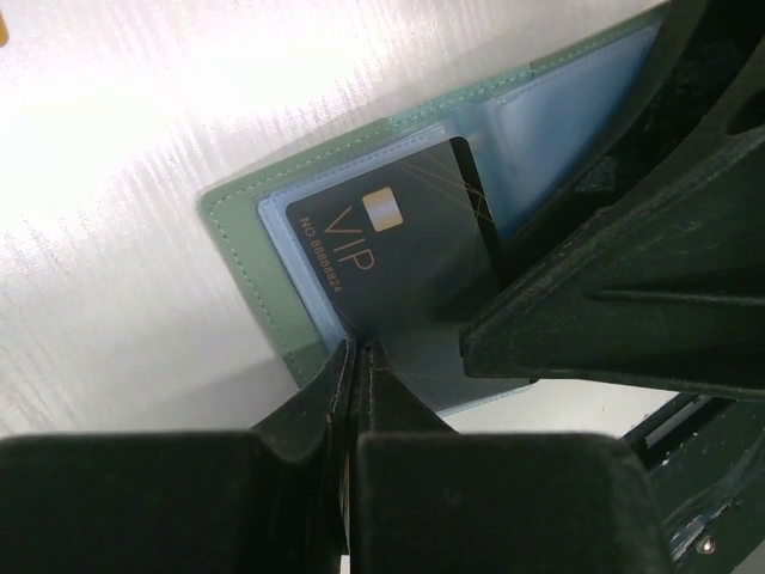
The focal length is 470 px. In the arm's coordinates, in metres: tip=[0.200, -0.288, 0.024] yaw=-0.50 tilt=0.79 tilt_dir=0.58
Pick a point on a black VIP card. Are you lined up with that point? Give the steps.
Black VIP card: pixel (399, 242)
Going straight down, the gripper lands at: (354, 343)
Gap right in the image ≈ 0.009 m
Gap up in the image ≈ 0.035 m
Image right, in the arm's axes = (cos(yaw), sin(yaw)) = (cos(-0.50), sin(-0.50)) = (0.878, -0.479)
Image up, in the arm's axes = (-sin(yaw), cos(yaw)) = (0.479, 0.878)
Move = gap right · image right + gap up · image up = 0.009 · (0.878, -0.479) + 0.035 · (0.479, 0.878) = (0.025, 0.026) m
Goal = tip + move = (0.200, -0.288) + (0.025, 0.026) = (0.225, -0.262) m
Distance to move = √(0.025² + 0.026²) = 0.036 m
Lined up (within 0.02 m)? 0.036 ≥ 0.02, so no
